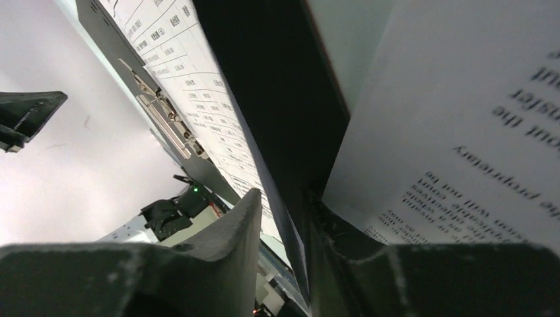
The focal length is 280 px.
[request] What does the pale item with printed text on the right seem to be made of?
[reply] It seems to be made of paper.
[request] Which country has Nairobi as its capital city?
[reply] Kenya
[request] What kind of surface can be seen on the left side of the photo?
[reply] a plain white surface
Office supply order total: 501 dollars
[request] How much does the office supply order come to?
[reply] 501 dollars
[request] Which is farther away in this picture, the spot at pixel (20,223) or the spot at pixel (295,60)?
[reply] the spot at pixel (20,223)
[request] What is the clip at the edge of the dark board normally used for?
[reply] holding sheets in place
